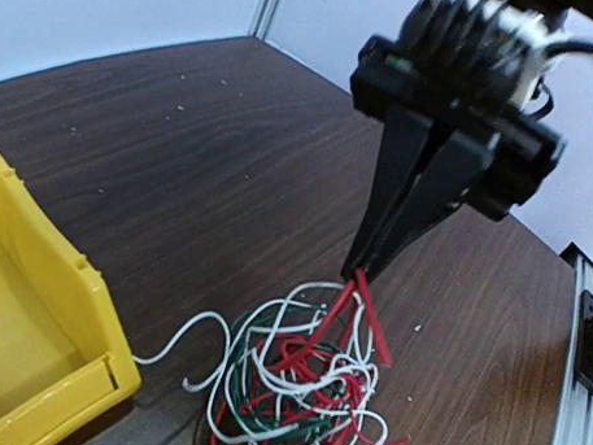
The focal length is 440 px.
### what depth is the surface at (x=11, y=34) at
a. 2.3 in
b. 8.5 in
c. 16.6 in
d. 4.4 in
c. 16.6 in

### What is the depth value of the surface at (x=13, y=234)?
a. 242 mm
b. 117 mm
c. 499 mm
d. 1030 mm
a. 242 mm

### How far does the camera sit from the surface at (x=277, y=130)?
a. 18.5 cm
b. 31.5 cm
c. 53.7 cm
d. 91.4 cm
c. 53.7 cm

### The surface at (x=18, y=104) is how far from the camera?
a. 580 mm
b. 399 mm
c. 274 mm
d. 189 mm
b. 399 mm

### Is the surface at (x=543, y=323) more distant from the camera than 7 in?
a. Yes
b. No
a. Yes

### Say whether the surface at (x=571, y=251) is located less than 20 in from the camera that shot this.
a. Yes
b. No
b. No

